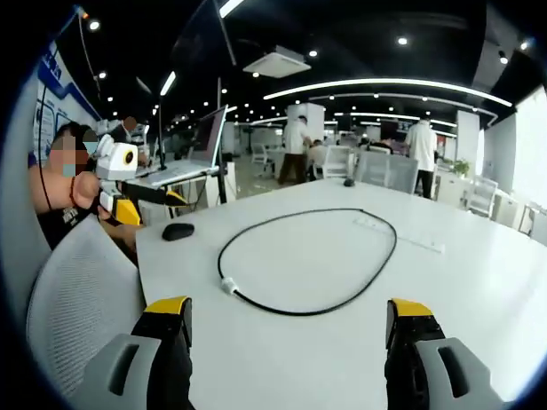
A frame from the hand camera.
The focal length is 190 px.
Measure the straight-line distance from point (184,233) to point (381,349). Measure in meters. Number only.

0.510

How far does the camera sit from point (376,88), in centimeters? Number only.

383.9

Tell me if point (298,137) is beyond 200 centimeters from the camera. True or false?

true

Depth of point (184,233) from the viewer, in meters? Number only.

0.476

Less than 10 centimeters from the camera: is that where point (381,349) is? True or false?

false

